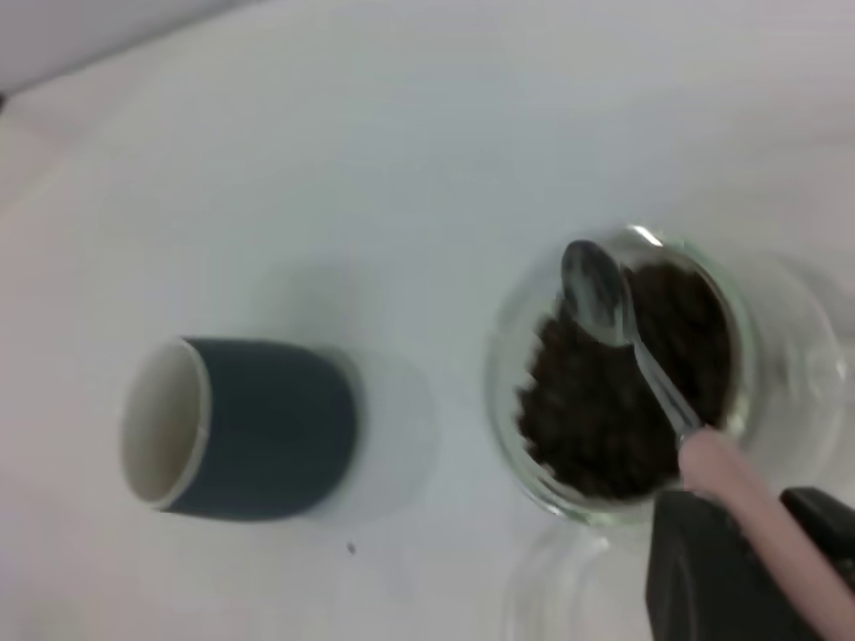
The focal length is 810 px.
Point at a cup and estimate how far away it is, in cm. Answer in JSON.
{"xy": [238, 428], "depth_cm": 35.3}
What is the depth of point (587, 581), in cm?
30.7
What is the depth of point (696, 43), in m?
0.32
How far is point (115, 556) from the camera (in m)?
0.55
